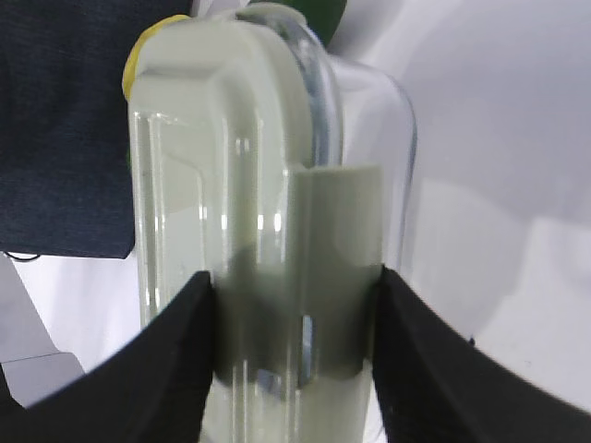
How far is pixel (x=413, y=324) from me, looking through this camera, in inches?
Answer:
3.5
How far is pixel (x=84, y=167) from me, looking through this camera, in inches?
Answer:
11.8
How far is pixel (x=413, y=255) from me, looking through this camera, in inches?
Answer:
7.0
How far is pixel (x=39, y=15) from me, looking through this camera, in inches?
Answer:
9.9
